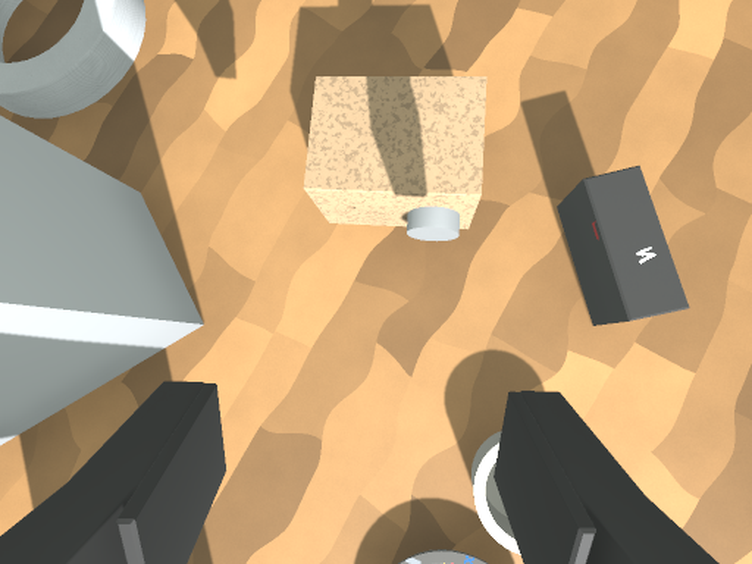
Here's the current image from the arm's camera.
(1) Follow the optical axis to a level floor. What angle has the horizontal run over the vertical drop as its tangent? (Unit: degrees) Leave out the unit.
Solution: 11
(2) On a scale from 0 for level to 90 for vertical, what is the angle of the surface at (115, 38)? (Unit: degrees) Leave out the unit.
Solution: 90
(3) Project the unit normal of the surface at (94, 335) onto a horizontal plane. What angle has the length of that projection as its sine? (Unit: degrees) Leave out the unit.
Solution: 90
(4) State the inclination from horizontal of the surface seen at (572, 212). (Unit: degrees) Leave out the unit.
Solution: 90
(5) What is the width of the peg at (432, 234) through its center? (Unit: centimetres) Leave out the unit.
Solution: 2.3
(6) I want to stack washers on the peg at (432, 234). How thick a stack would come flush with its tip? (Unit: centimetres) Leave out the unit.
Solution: 0.9
